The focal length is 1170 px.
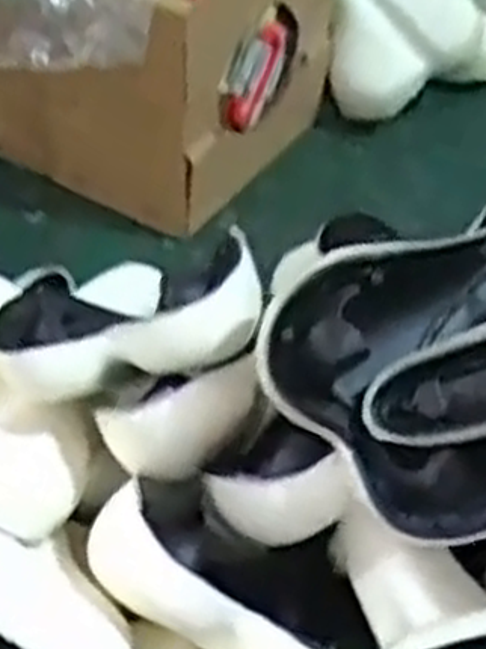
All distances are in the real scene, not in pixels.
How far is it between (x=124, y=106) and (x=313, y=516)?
1.540 feet

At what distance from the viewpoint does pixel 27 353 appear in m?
0.662

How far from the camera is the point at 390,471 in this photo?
615mm

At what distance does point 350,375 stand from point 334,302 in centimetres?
4.1

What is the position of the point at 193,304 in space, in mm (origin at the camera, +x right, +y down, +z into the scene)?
(-27, -11, 649)

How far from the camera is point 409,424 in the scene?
0.607 m

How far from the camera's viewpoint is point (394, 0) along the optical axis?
1192mm

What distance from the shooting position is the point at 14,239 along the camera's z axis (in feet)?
3.705

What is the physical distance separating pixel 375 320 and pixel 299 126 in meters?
0.645

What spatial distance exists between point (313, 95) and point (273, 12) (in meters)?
0.123

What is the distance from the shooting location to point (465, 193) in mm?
1176

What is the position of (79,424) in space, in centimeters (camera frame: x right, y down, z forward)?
(-10.1, 6.2, 71.6)

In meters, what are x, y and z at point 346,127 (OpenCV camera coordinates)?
(0.104, -0.199, 1.224)

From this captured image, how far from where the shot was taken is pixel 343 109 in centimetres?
123.5

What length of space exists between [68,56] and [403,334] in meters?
0.494

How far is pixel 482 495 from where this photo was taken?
610mm

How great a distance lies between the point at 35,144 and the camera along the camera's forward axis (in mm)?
1108
